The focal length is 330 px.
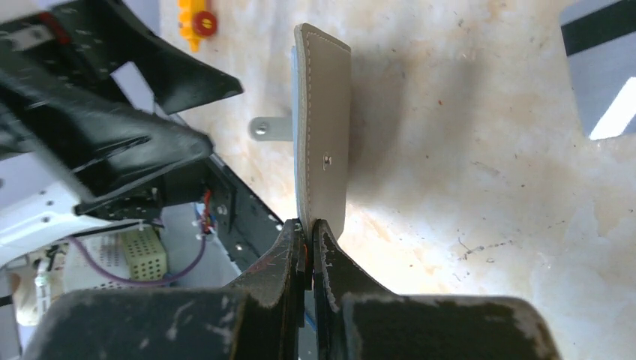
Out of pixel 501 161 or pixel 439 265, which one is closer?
pixel 501 161

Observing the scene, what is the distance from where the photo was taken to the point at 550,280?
146 mm

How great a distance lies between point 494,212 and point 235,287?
13.8cm

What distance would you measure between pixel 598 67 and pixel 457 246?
0.102 meters

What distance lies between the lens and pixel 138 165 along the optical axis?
0.203 metres

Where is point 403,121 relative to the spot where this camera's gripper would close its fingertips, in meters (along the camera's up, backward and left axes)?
(0.057, -0.047, -0.055)

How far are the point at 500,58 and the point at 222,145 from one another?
13.72 inches

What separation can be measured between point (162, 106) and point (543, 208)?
28.8 centimetres

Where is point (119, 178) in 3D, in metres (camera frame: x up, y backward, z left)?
(0.002, -0.206, 0.127)

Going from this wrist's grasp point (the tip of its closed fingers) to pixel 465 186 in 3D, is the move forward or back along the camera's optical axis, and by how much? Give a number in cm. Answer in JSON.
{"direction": "forward", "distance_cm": 2.2}

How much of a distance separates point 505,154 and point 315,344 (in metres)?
0.246

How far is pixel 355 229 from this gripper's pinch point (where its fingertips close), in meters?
0.102

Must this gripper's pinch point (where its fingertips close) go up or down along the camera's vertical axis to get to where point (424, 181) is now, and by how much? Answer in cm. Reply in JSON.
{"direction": "up", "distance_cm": 2.1}

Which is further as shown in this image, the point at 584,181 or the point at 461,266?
the point at 461,266

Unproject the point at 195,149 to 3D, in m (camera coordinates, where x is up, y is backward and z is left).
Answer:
(0.020, -0.196, 0.075)

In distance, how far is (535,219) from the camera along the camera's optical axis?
14.6 cm

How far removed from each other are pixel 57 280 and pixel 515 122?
2.788ft

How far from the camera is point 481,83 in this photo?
0.514 feet

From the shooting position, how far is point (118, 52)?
9.78 inches

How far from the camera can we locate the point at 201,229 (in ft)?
1.649

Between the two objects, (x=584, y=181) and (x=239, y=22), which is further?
(x=239, y=22)

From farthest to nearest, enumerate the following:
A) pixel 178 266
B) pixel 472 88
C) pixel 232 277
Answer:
pixel 178 266 → pixel 232 277 → pixel 472 88

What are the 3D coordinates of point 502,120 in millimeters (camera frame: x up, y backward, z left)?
(29, -151, -87)

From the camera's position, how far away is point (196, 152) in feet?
0.649

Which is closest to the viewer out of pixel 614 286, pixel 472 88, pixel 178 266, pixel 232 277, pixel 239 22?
pixel 614 286

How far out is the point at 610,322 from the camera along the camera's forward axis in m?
0.131

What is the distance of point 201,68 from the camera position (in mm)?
259
